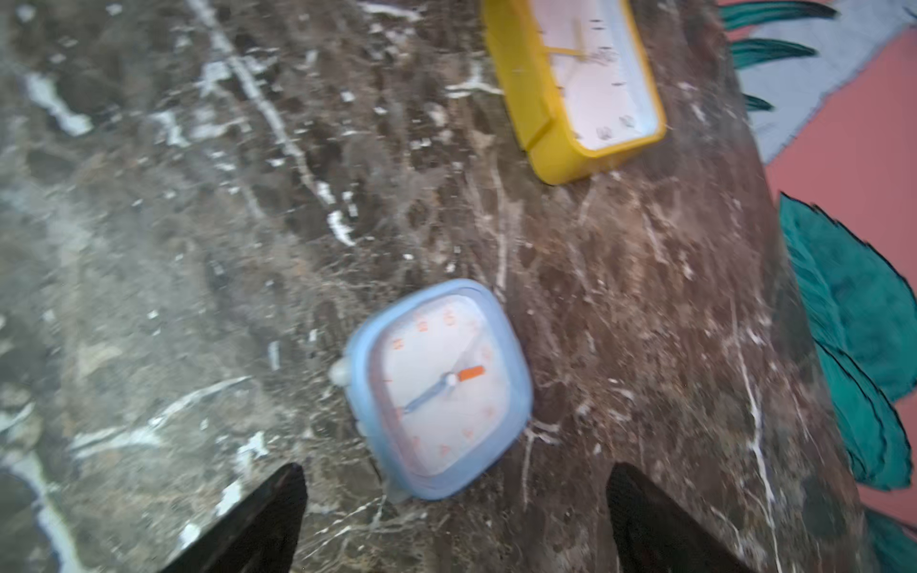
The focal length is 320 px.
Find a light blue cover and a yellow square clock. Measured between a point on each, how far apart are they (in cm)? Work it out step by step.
Light blue cover: pixel (428, 488), depth ≈ 15.0 cm
Yellow square clock: pixel (574, 76), depth ≈ 23.4 cm
Offset in the image plane ≈ 25.4 cm
Depth offset = 23.4 - 15.0 = 8.4 cm
Total distance = sqrt(offset in the image plane^2 + depth offset^2) = sqrt(25.4^2 + 8.4^2) = 26.8 cm
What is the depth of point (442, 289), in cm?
16.9
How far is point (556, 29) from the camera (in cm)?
23.2
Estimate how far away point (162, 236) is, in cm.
16.2
